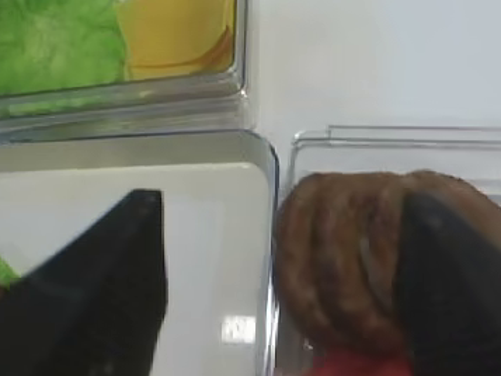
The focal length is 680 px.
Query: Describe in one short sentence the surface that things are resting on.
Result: Things are resting on a plain, whitish surface.
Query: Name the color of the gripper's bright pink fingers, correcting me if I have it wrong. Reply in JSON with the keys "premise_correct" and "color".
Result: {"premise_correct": false, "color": "black"}
Query: To center the gripper on the yellow cheese at pixel (181, 14), go left or right?
Result: Left.
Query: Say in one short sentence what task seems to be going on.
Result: The gripper seems to be reaching for food in clear containers, perhaps to put together a meal.
